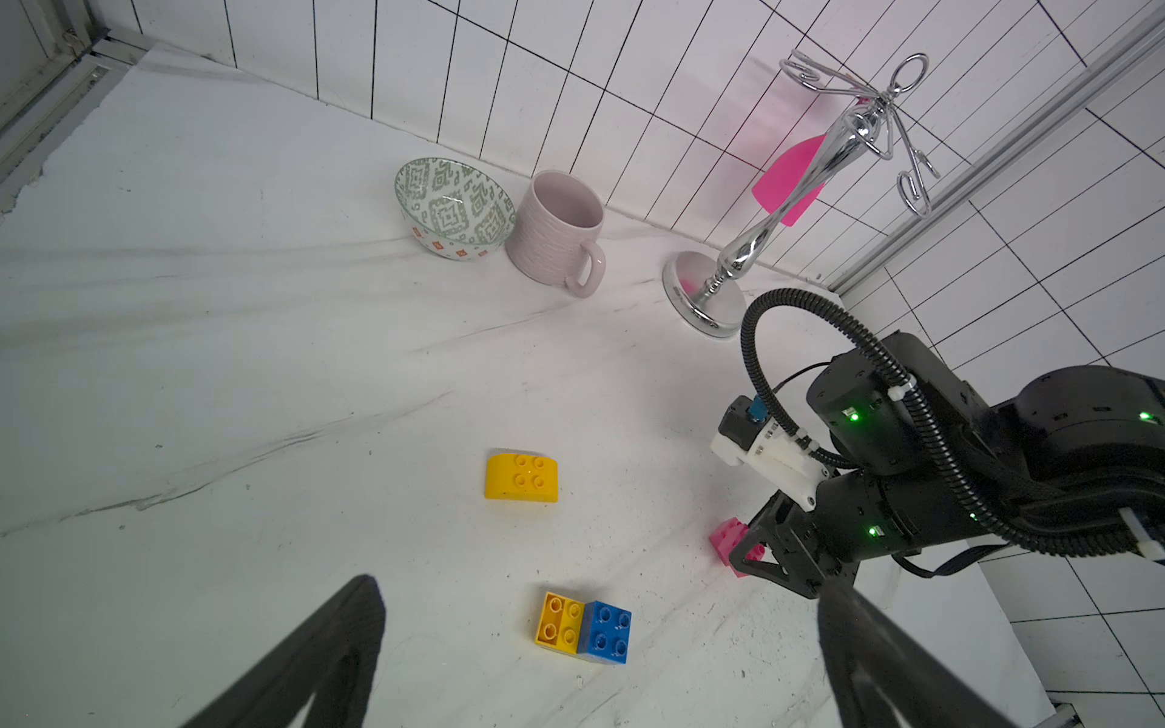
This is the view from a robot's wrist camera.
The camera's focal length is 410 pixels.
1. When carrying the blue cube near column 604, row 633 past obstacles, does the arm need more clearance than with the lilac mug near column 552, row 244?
No.
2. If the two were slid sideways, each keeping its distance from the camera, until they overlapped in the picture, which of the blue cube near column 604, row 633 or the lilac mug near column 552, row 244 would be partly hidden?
The lilac mug.
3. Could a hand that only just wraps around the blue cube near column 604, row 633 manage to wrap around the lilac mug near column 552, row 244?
No.
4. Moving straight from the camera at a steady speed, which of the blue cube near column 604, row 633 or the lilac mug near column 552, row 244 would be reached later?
The lilac mug.
